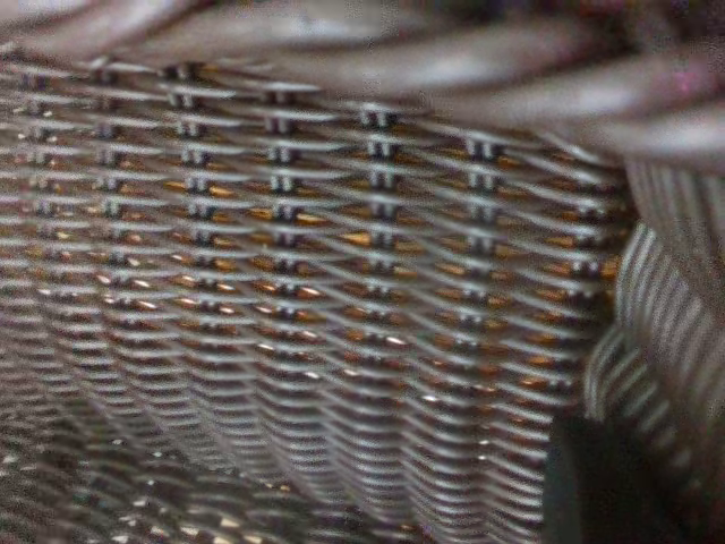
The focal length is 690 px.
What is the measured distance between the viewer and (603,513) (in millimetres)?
89

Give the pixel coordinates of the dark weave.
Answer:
(318, 285)

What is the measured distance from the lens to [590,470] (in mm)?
101

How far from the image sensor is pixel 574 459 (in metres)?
0.105

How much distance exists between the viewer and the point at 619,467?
102mm
